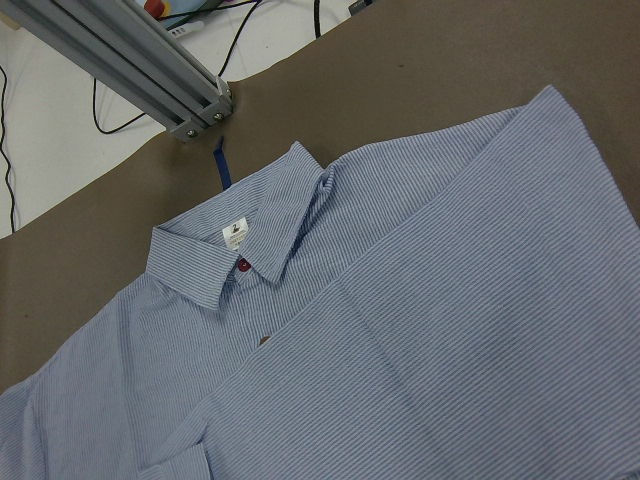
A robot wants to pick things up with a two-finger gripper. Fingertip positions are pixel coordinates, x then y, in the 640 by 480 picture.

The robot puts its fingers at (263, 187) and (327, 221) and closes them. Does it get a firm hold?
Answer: Yes

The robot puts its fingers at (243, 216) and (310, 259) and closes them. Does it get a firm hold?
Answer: Yes

